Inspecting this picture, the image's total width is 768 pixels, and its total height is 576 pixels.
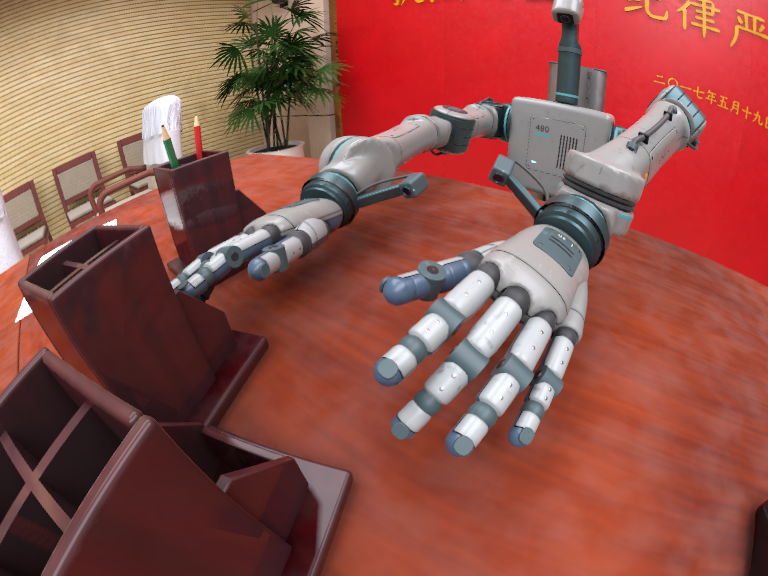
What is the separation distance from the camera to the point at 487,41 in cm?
160.7

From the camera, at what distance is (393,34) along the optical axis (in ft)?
6.289

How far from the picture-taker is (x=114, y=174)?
167.5 centimetres

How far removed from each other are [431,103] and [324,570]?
244.6 centimetres

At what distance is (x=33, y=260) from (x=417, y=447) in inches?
33.54

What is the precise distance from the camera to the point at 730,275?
1.055 ft

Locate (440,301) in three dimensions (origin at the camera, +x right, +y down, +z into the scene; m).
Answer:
(0.027, 0.006, 0.156)

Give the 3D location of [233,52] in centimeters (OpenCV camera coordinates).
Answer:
(-113.2, -177.1, 188.1)

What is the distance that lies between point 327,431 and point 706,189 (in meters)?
2.252

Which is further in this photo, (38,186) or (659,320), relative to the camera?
(38,186)

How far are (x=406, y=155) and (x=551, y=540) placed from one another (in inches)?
17.84

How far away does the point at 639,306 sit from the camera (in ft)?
0.912

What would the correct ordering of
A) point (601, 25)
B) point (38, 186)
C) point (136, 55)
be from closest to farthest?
point (601, 25)
point (38, 186)
point (136, 55)

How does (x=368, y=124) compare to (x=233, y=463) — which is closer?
(x=233, y=463)

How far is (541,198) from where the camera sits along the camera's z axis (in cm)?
94.5

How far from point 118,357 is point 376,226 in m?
0.351

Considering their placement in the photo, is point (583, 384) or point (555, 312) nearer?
point (555, 312)

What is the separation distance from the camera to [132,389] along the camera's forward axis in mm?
135

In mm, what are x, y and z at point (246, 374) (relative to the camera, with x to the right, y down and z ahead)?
(-100, 63, 222)

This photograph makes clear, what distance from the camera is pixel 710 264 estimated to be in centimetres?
34.8

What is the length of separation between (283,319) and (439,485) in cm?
18.9

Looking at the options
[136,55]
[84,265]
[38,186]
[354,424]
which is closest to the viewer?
[84,265]

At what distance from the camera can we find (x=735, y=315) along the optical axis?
0.249 m
